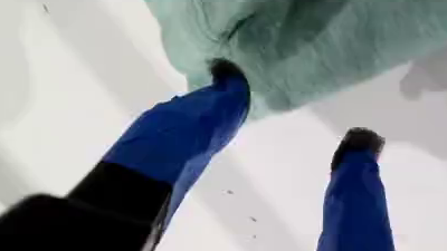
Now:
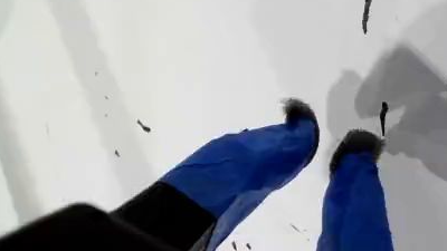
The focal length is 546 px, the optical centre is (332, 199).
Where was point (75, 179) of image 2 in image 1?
out of view
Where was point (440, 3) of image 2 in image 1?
out of view
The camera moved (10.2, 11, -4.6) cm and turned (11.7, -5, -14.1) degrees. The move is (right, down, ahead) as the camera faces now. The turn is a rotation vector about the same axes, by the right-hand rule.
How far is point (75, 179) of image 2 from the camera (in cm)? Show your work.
Same point in image 1: out of view, so can't triangulate
Depth by eye ≈ 32.9 cm
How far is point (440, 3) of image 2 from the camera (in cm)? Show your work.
Same point in image 1: out of view, so can't triangulate
Depth by eye ≈ 14.8 cm
